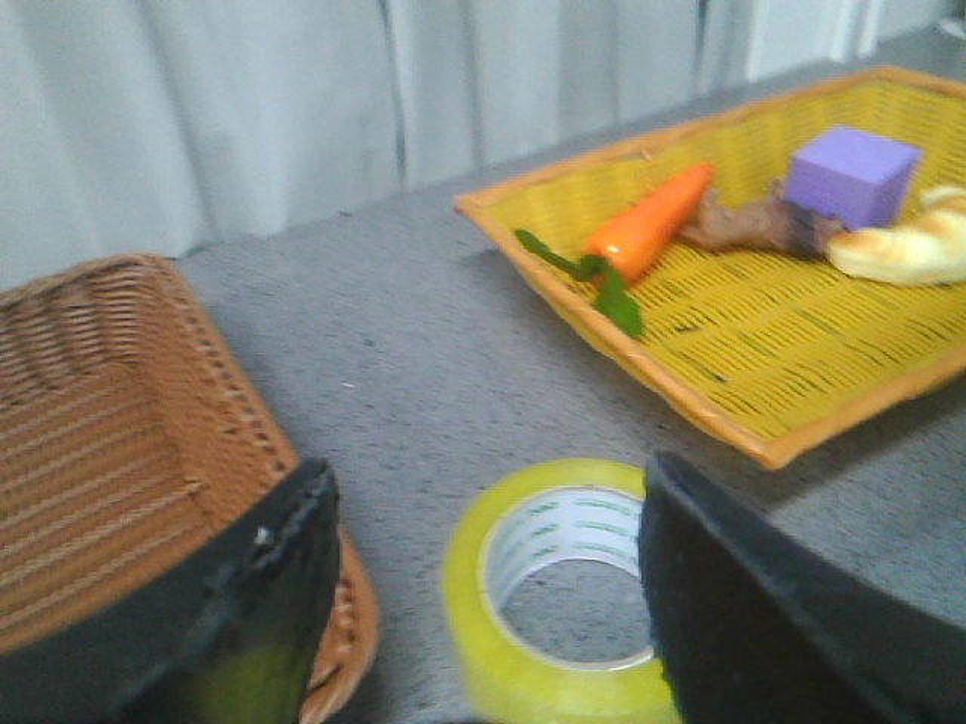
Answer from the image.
To push the brown wicker basket at [142, 441] off the nearer of the photo's left and right edges, which side of it do I poke, left or right?

Right

Should a hand pushing the orange toy carrot toward the gripper rest on its left side, camera's view?

No

